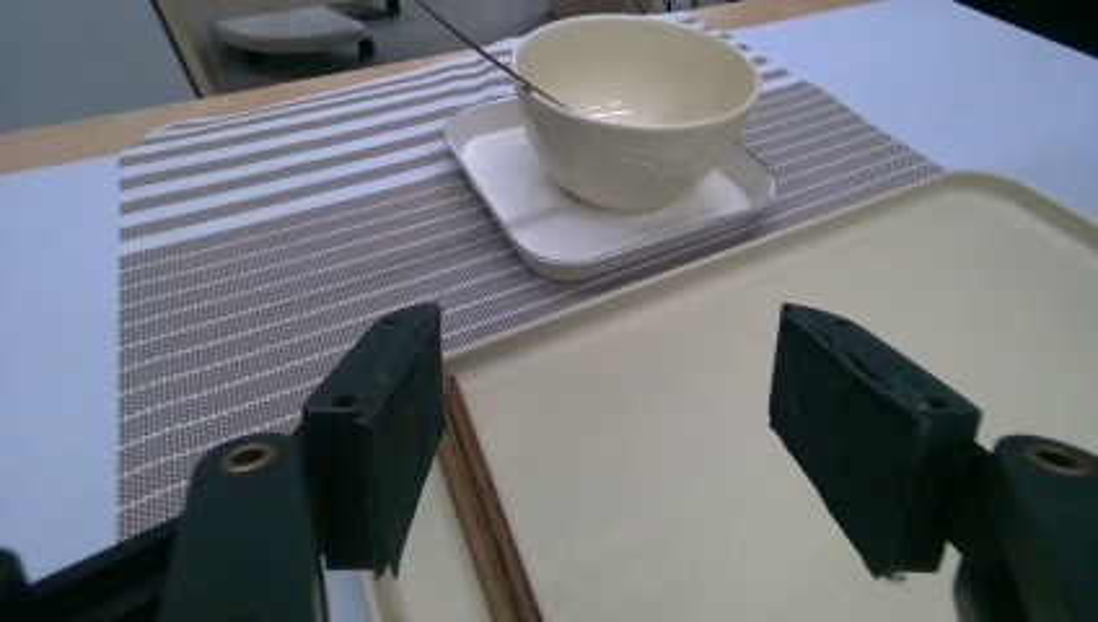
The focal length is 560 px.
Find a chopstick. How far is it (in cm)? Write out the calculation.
Location: (490, 537)
Edge pixels: (456, 511), (497, 497)
Span in the image = √((497 − 456)² + (511 − 497)²) = 43 px
True span ≈ 1.4 cm
Depth = focal length × true span / span in the image = 560 × 1.4 / 43 = 18.2 cm
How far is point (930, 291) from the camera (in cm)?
26.7
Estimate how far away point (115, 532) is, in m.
0.18
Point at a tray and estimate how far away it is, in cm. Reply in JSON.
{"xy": [578, 239], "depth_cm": 28.3}
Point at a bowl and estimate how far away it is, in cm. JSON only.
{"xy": [653, 84], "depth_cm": 32.1}
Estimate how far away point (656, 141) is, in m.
0.24
